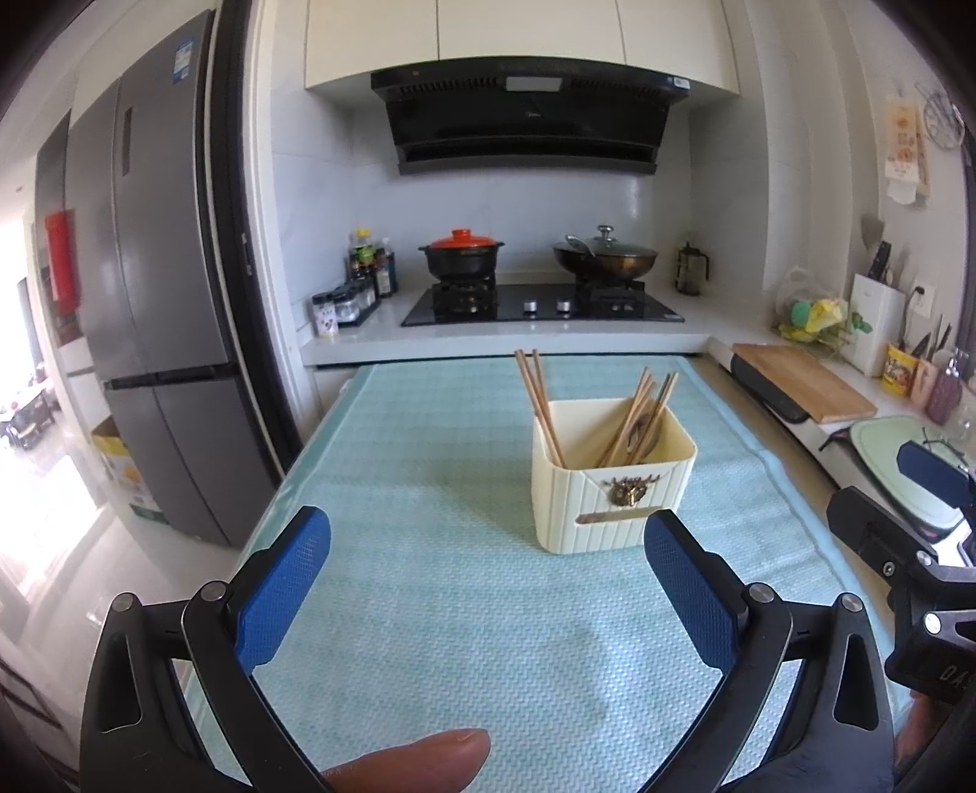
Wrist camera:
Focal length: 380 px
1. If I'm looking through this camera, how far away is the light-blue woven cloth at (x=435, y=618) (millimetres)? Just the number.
329
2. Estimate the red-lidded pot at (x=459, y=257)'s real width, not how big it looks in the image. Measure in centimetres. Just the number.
20.2
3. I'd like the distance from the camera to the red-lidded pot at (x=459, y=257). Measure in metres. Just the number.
0.981
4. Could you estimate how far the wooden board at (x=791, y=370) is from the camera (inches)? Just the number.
22.7
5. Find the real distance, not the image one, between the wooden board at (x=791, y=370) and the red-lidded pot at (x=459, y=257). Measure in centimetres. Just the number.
87.0
